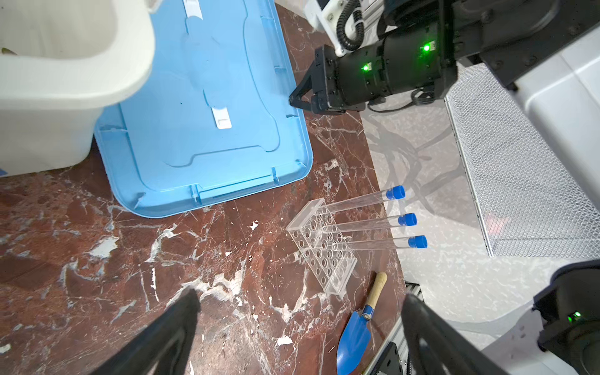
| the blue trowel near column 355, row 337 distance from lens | 38.7 cm. |
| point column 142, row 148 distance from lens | 22.6 cm. |
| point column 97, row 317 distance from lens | 18.4 cm. |
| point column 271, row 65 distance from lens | 35.6 cm. |
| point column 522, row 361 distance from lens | 21.6 cm. |
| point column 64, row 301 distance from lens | 17.3 cm. |
